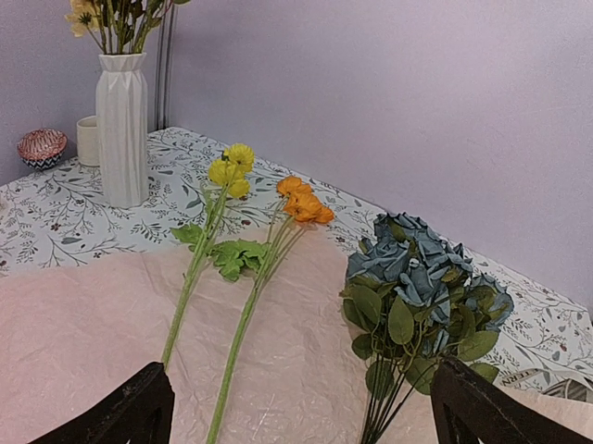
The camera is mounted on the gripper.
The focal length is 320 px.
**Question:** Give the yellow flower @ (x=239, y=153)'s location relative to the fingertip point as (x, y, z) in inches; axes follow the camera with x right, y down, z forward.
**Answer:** [-3.6, -6.2, 15.0]

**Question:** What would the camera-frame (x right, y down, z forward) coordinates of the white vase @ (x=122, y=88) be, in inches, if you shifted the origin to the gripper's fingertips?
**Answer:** [-9.5, -9.2, 10.5]

